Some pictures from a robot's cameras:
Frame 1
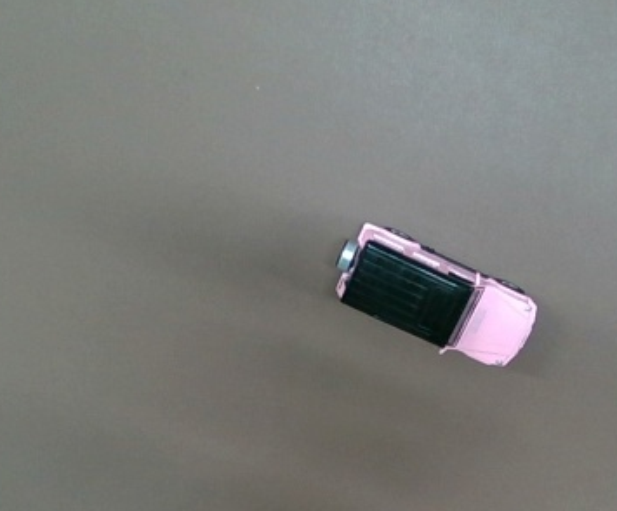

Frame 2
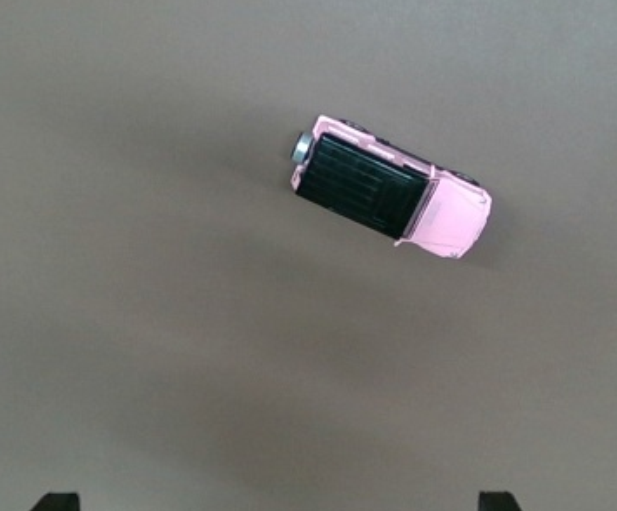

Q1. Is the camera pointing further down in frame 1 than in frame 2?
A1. no

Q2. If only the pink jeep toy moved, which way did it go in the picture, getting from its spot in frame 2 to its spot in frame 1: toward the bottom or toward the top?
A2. toward the bottom

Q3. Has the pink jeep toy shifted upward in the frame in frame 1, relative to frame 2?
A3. no

